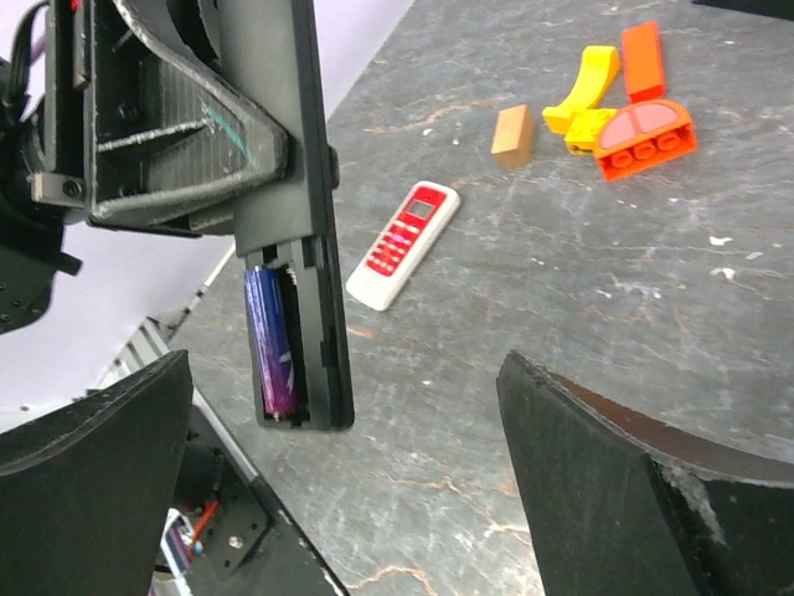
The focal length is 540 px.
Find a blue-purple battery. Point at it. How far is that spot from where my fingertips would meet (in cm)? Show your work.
Where the fingertips would meet: pixel (345, 360), depth ≈ 15.0 cm
Blue-purple battery: pixel (271, 348), depth ≈ 15.9 cm
Forward = object depth - fingertip depth = 15.9 - 15.0 = 0.9 cm
Right of the fingertips ≈ -2.2 cm
Down from the fingertips ≈ -0.2 cm
Distance = √(forward² + right² + down²) = √(0.9² + (-2.2)² + (-0.2)²) = 2.4 cm
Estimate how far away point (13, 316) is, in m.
0.290
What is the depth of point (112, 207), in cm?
18.1
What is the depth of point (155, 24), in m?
0.181
